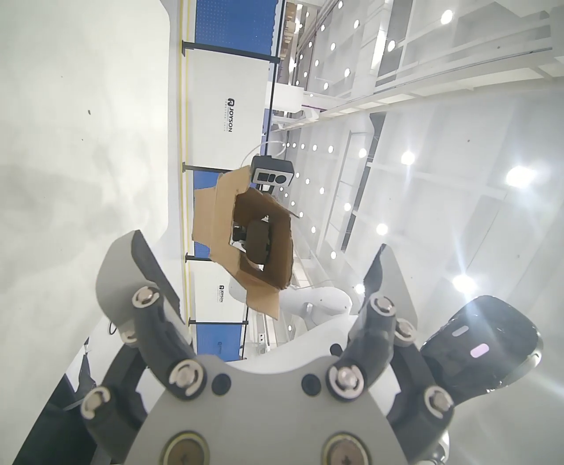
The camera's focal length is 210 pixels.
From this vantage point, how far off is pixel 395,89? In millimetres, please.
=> 4343
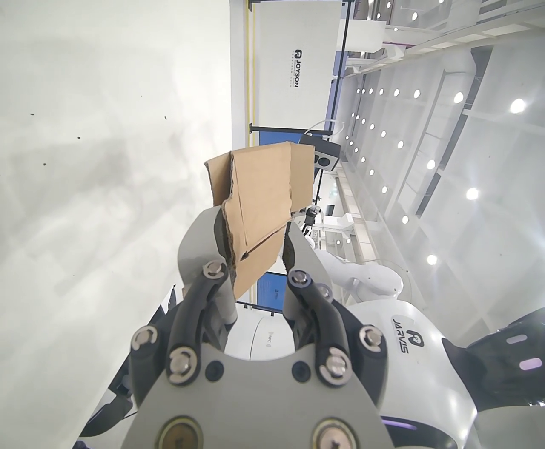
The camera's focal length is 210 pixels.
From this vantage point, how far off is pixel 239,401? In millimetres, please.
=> 51
